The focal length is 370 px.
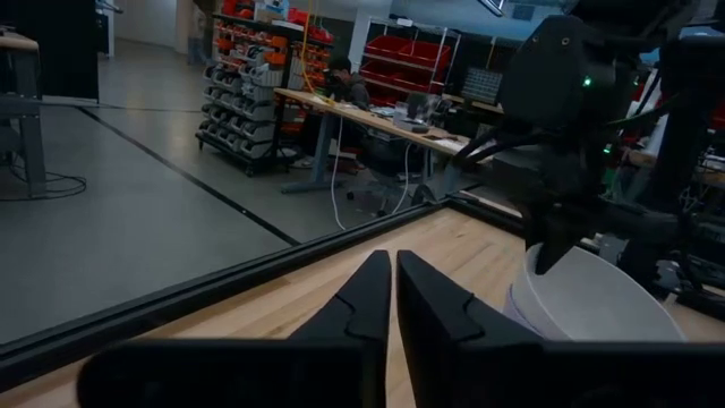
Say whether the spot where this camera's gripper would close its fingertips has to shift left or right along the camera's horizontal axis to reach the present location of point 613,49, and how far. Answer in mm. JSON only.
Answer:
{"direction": "right", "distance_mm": 185}

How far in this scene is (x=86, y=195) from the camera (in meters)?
2.107

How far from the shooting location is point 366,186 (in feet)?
9.765

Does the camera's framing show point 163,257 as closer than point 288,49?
Yes

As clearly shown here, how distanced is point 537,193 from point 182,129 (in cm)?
398.1

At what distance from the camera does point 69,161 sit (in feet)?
8.072

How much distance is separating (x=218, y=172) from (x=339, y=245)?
2.600m

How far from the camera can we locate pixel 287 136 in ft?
10.721

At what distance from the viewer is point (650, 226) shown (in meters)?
0.297

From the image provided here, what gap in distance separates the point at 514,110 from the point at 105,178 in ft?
8.973

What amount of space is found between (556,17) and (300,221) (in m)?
2.211

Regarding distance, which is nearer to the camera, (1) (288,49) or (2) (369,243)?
(2) (369,243)

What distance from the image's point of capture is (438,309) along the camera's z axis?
0.070 m

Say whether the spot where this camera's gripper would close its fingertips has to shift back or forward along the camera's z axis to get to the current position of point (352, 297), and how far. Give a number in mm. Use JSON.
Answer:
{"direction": "back", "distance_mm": 35}

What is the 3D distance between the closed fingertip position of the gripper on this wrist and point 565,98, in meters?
0.234

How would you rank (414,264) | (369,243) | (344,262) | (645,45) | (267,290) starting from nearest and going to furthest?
(414,264), (645,45), (267,290), (344,262), (369,243)

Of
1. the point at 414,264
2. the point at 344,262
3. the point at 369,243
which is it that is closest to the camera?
the point at 414,264

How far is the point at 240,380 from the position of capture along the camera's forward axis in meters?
0.035

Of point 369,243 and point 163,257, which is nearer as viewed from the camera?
point 369,243

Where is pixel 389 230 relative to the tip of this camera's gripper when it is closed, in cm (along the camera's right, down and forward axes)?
(3.0, 2.0, 51.1)

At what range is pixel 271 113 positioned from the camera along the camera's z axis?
9.941 ft

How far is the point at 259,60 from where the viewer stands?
286.5 cm

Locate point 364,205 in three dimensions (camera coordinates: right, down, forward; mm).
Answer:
(-9, -13, 2889)

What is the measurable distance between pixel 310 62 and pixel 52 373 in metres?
3.234

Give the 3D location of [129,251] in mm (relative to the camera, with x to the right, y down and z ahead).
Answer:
(-1116, 207, 1723)

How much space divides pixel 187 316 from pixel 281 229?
195.1 cm

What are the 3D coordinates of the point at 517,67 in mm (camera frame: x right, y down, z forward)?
(125, -115, 299)
